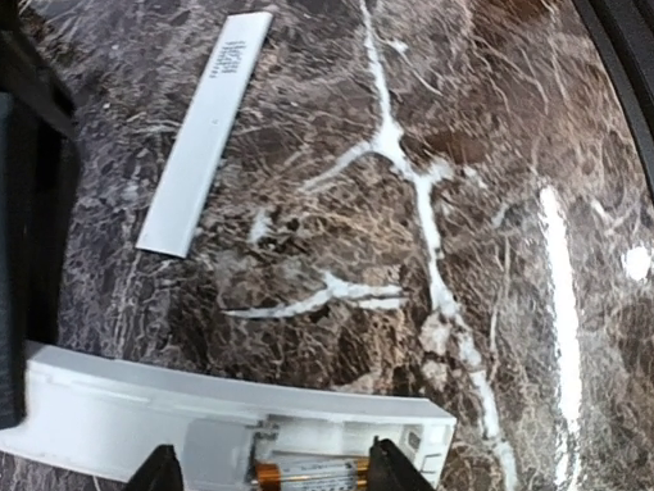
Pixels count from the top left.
[request] According to the camera on the gripper, do we move up or down to point at the battery at pixel [308, 478]?
[reply] It's down.
[request] State the distance between the gripper fingertips and the cover strip at pixel [205, 132].
[reply] 16.5 cm from the fingertips.
[request] To center the gripper on the remote control at pixel [122, 401], go left or right?
[reply] Left, no doubt.
[request] how far away is the battery at pixel [308, 478] from the camera in this shot
[reply] The depth is 10.2 cm.
[request] How far ahead of the fingertips, in the direction they point, is the remote control at pixel [122, 401]?
[reply] 1.0 cm more.
